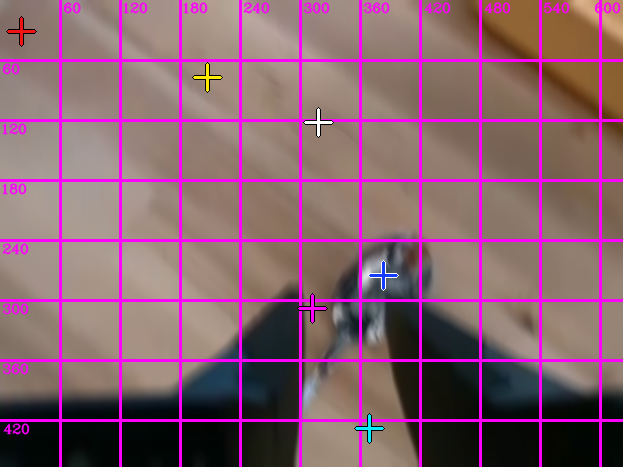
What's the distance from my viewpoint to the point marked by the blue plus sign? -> 16.7cm
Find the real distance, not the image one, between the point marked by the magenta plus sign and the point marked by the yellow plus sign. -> 11.7cm
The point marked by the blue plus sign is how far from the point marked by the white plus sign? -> 7.6cm
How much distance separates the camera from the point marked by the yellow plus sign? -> 19.6cm
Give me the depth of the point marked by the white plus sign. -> 19.1cm
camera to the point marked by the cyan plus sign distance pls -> 18.1cm
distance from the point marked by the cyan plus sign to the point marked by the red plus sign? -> 24.8cm
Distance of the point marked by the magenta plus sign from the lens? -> 18.6cm
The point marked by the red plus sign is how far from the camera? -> 20.3cm
